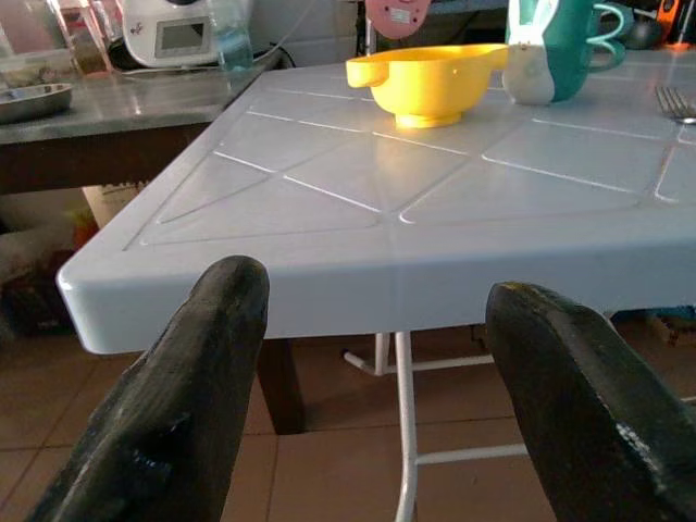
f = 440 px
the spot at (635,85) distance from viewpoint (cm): 47.2
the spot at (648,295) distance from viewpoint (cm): 22.0
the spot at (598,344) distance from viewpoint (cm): 7.0
